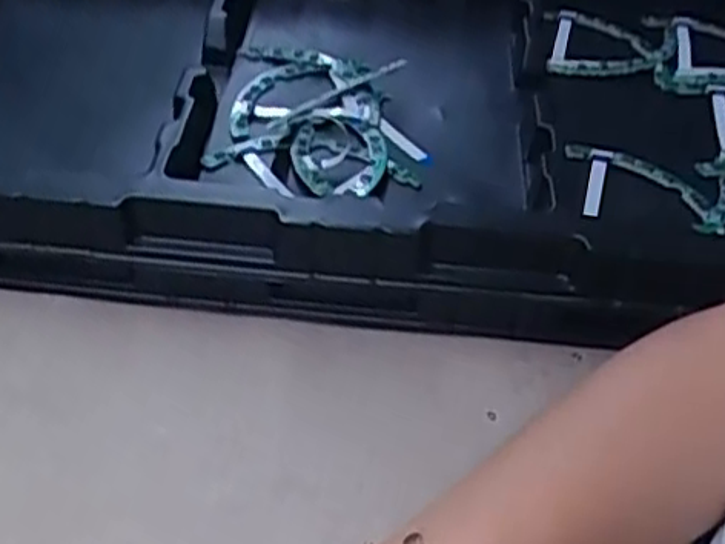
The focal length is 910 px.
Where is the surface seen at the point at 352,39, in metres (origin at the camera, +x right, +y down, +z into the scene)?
(-0.005, -0.122, 0.481)

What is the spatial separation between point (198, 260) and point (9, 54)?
18.7cm

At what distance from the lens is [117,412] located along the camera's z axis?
0.328 m

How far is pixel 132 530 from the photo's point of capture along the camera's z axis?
299 mm

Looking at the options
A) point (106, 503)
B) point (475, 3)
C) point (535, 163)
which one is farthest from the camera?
point (475, 3)

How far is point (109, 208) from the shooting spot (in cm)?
34.9

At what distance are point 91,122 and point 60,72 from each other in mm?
58

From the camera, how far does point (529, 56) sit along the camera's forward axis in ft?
1.434

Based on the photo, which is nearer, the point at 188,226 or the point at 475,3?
the point at 188,226

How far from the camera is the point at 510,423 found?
34.6 centimetres

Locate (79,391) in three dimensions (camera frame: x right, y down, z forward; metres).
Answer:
(-0.104, 0.044, 0.333)

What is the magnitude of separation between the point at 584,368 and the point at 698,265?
0.193ft

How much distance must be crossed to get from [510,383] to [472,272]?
0.045m

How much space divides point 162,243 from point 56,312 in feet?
0.167

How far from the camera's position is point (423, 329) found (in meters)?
0.374

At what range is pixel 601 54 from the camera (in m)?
0.470

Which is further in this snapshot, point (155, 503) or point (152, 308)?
point (152, 308)

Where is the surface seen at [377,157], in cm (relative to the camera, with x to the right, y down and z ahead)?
(0.6, -5.1, 41.0)

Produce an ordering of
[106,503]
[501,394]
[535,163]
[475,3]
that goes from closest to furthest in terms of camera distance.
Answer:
[106,503], [501,394], [535,163], [475,3]

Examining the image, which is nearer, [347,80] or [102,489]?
[102,489]

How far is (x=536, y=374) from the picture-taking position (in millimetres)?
362

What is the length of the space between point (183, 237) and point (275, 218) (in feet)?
0.127

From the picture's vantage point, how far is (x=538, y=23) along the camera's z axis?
1.376 feet
